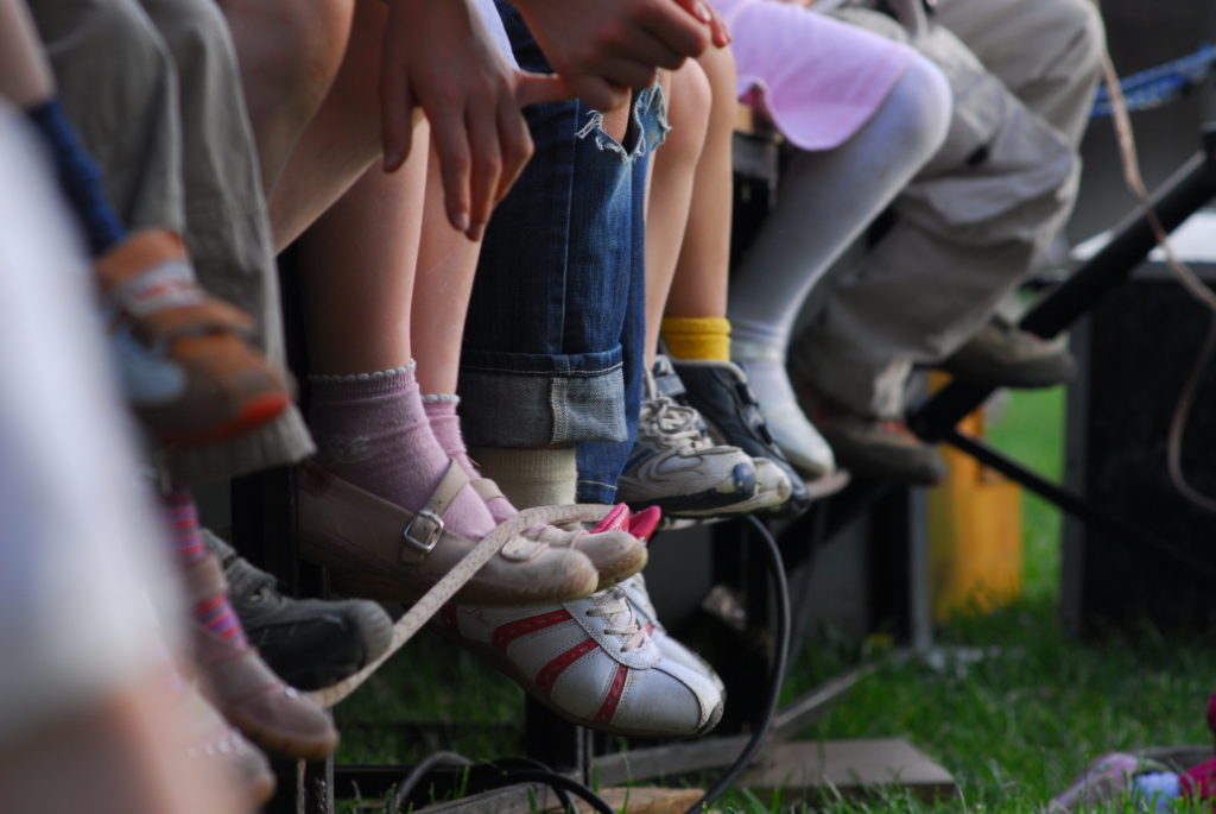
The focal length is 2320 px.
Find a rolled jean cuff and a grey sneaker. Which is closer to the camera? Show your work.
Rolled jean cuff: at (543, 398), depth ≈ 181.0 cm
Grey sneaker: at (303, 625), depth ≈ 140.8 cm
Comparison: 140.8 < 181.0
Closer: grey sneaker
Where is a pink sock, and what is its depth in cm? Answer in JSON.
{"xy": [388, 443], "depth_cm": 162.6}
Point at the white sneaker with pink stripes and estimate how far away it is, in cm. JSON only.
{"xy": [590, 666], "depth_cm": 176.8}
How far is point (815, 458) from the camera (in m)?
2.447
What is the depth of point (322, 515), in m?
1.653
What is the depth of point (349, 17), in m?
1.436
